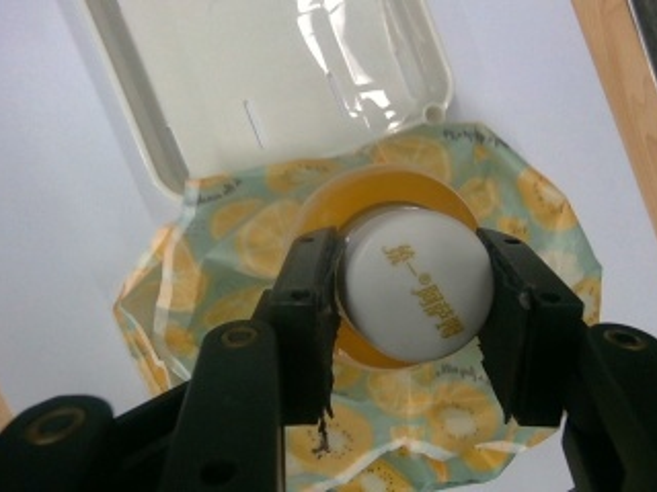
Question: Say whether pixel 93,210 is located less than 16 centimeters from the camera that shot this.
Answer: No

